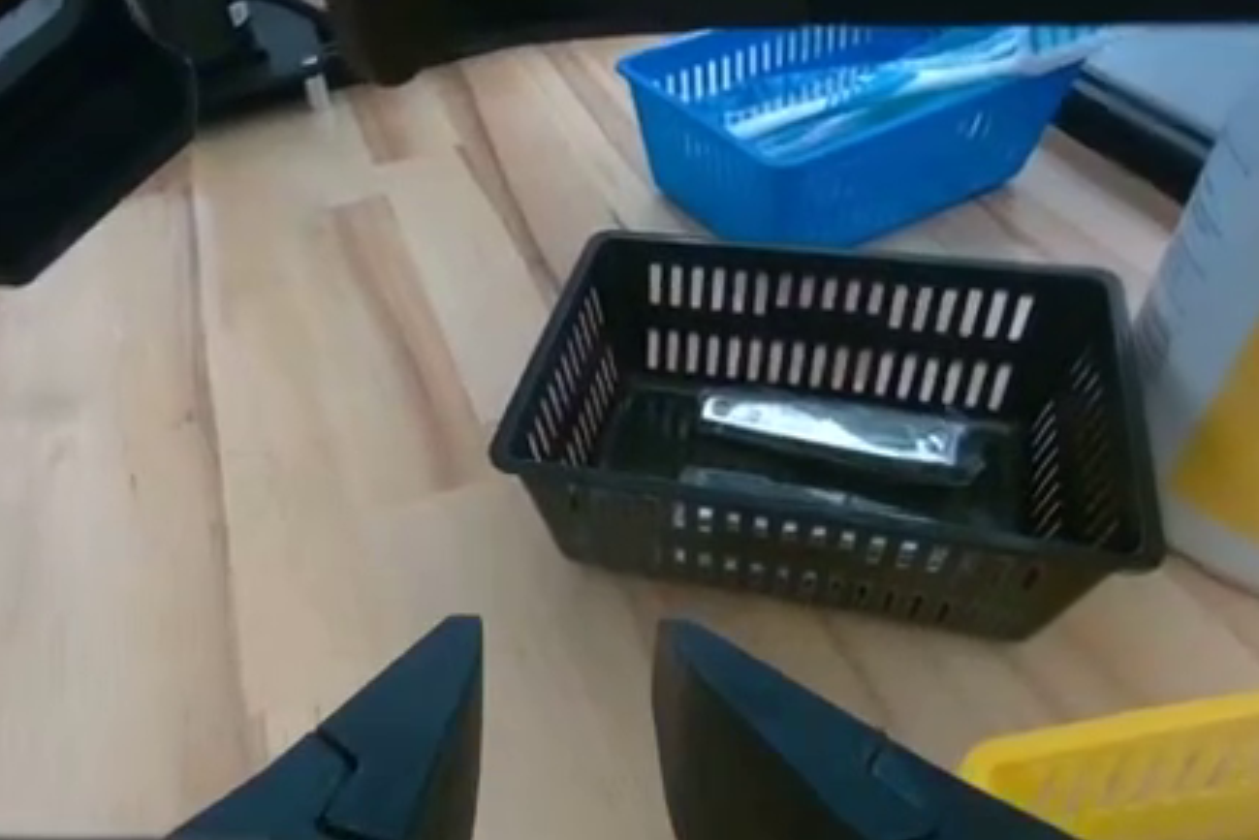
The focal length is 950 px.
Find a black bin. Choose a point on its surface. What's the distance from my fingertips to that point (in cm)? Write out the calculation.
Where the fingertips would meet: at (587, 654), depth ~ 10.9 cm
Black bin: at (990, 341), depth ~ 28.7 cm
Forward = object depth - fingertip depth = 28.7 - 10.9 = 17.8 cm
Right of the fingertips ~ 14.0 cm
Down from the fingertips ~ -6.5 cm
Straight-line distance = sqrt(forward**2 + right**2 + down**2) = sqrt(17.8**2 + 14.0**2 + (-6.5)**2) = 23.6 cm
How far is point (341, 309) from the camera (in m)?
0.394
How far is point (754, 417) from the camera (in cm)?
30.7
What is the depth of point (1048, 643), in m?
0.249
